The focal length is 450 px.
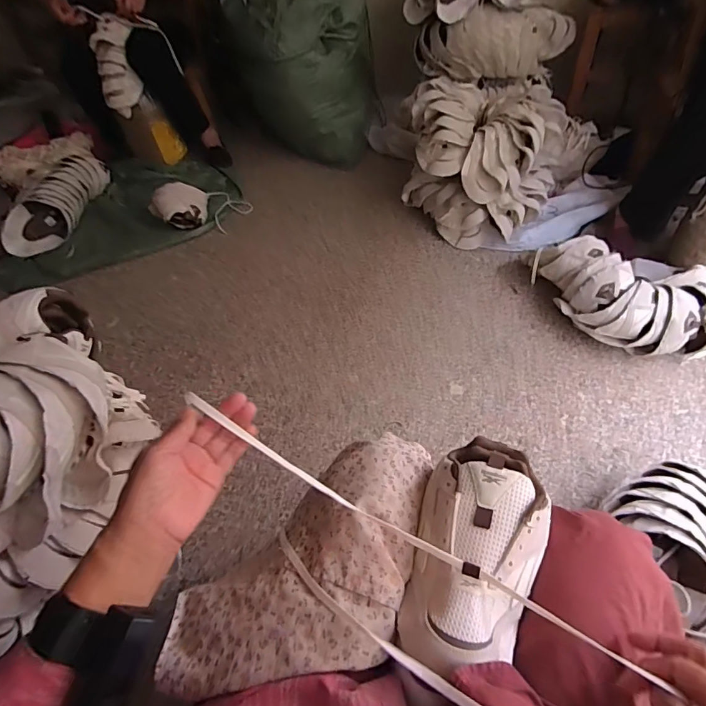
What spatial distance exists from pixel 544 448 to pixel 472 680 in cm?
68.3

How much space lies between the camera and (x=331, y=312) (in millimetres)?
1254

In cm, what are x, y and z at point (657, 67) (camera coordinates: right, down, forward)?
(97.5, -90.1, 146.7)

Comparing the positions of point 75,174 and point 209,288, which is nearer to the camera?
point 209,288

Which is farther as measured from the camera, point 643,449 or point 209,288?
point 209,288

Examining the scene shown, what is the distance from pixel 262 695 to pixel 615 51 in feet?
6.358

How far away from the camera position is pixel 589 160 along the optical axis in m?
1.476

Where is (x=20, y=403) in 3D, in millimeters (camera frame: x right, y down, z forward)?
(-383, 62, 529)

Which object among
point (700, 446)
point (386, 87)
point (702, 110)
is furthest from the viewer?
point (386, 87)

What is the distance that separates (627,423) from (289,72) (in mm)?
1443

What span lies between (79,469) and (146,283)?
0.881 metres

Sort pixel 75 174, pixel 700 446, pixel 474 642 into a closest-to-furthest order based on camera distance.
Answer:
pixel 474 642 < pixel 700 446 < pixel 75 174

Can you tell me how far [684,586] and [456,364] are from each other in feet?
2.016

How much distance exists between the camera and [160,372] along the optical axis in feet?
3.781

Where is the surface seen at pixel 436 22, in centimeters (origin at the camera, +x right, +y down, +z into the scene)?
(27.1, -104.5, 151.7)

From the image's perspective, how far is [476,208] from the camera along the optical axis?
4.372 feet

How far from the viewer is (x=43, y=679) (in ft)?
0.932

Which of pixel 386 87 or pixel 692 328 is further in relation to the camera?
pixel 386 87

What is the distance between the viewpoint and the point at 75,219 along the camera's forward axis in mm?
1532

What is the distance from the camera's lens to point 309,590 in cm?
39.6

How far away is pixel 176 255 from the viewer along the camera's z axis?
1490 millimetres

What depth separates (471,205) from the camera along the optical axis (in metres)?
1.327

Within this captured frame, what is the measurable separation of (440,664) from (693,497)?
63.0 centimetres
